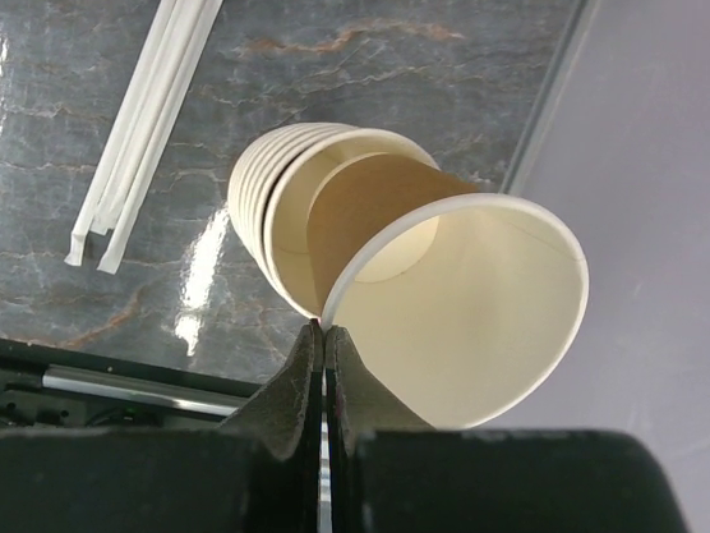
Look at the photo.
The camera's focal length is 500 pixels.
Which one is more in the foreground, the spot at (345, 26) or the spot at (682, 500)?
the spot at (682, 500)
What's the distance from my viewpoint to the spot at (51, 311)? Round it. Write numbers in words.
thirty-eight centimetres
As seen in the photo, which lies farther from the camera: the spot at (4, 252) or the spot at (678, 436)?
the spot at (4, 252)
